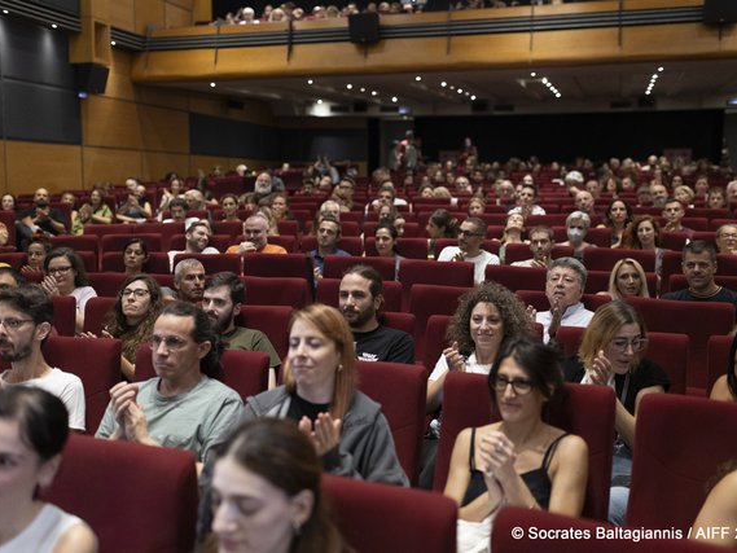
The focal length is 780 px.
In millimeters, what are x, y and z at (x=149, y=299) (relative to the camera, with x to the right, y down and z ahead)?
(-1006, 107, 3600)

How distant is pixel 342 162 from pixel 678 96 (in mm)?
8971

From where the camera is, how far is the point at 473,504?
206 cm

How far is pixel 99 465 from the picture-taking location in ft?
5.92

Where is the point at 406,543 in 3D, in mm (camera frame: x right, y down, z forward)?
(72, 510, 1500)

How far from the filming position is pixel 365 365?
2.58 metres

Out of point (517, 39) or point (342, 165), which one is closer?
point (517, 39)

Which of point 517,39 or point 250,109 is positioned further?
point 250,109

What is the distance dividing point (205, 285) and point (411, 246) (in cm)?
240

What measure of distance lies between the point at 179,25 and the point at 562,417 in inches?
615

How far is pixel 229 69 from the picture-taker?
1434 centimetres

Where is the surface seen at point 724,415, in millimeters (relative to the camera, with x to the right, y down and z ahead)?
(970, 377, 2142)

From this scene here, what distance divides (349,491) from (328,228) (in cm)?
418

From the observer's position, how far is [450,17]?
1338 centimetres

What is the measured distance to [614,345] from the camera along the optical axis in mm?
2759

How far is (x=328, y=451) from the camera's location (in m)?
1.87

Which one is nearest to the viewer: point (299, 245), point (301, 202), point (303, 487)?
point (303, 487)

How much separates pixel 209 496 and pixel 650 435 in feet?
4.17

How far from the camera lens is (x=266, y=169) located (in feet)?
67.0

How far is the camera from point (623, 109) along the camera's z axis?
2117 centimetres

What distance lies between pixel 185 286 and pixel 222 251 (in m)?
1.96

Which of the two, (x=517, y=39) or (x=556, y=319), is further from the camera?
(x=517, y=39)

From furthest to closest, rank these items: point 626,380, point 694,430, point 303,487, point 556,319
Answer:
point 556,319, point 626,380, point 694,430, point 303,487
